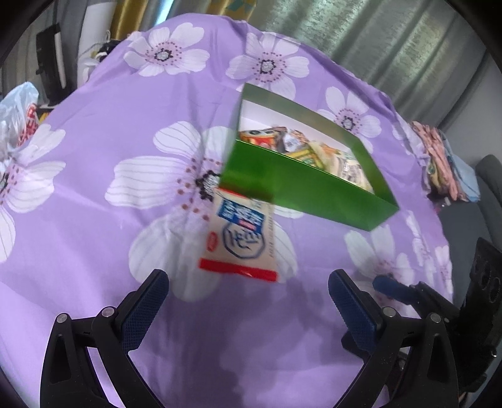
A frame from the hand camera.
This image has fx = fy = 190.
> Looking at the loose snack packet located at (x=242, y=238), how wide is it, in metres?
Maybe 0.064 m.
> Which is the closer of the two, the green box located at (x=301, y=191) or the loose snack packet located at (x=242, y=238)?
That would be the loose snack packet.
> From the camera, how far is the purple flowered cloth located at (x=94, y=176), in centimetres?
That's 15.0 cm.
